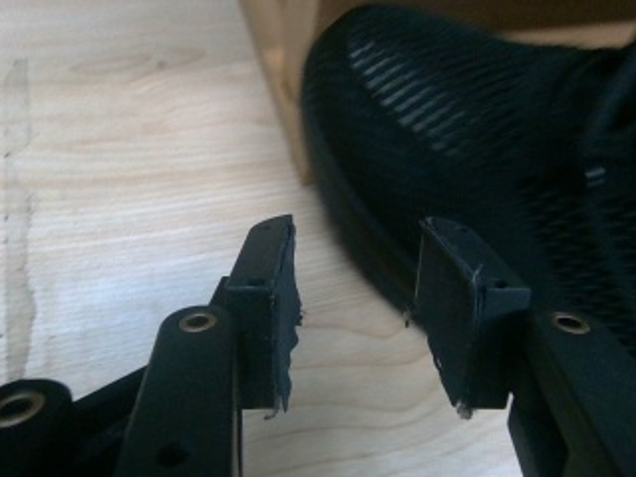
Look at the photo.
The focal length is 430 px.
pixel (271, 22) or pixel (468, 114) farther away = pixel (271, 22)
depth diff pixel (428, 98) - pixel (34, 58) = -68 mm
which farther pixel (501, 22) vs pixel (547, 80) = pixel (501, 22)
